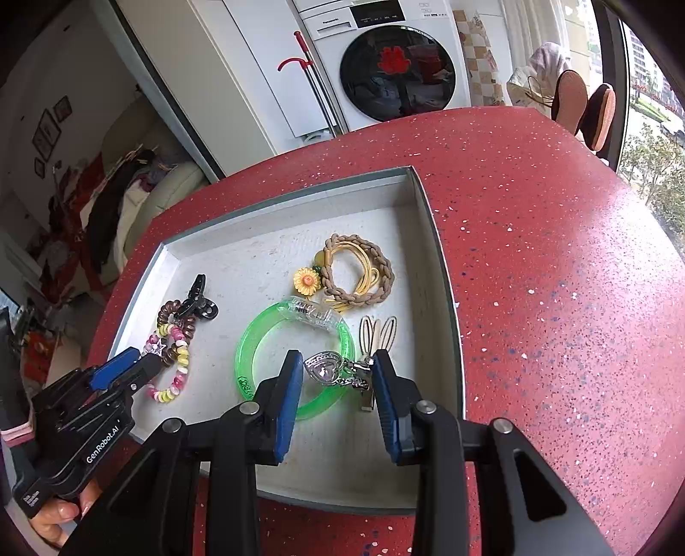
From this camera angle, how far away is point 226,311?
0.202 m

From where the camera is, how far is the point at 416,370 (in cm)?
13.1

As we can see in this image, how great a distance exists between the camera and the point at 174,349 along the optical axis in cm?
18.2

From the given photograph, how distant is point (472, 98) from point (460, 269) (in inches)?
49.58

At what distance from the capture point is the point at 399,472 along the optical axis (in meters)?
0.103

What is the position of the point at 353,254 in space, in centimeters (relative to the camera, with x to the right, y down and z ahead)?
(1.4, -2.8, 19.1)

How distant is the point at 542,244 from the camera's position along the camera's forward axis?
143 millimetres

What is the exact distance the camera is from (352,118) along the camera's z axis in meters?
1.006

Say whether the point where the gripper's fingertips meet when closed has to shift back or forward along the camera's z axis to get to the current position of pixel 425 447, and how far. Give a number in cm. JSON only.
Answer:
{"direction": "back", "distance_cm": 6.8}

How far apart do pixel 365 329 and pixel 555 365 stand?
116mm

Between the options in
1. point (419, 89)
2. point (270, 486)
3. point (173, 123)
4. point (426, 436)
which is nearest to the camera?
point (426, 436)

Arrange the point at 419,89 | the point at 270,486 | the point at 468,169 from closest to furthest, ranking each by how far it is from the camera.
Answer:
the point at 270,486 → the point at 468,169 → the point at 419,89

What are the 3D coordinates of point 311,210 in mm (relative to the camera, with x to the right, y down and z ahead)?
(-20, -71, 221)

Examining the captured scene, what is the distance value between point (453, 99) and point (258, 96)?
2.749 ft

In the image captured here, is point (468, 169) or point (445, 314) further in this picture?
point (468, 169)

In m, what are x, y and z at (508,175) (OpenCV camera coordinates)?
(0.163, -0.109, 0.190)

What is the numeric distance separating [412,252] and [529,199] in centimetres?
12.2

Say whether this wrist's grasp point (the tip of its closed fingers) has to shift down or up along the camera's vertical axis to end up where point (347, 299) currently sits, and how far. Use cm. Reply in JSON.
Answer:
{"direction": "up", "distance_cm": 3.2}

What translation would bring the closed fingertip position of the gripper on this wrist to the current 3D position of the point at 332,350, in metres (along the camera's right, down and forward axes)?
(-0.003, -0.002, 0.024)

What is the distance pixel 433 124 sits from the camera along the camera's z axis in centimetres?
28.4

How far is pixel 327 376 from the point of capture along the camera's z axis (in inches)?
4.92

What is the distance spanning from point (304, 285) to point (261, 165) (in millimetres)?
297

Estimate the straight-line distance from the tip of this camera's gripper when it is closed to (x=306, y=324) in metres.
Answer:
0.047

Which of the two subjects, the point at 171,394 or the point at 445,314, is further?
the point at 171,394

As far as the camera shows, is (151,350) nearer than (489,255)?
No

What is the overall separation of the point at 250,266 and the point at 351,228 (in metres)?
0.094

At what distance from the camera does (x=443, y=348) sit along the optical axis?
0.120m
